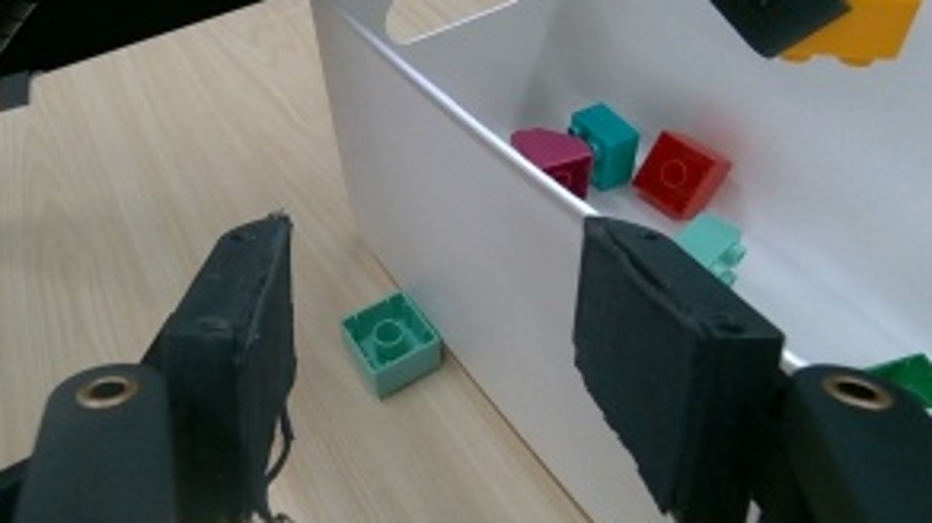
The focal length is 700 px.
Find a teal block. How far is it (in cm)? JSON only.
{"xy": [394, 342], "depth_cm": 28.6}
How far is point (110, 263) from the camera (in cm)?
36.4
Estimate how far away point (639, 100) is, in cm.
36.1
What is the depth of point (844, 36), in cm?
19.0
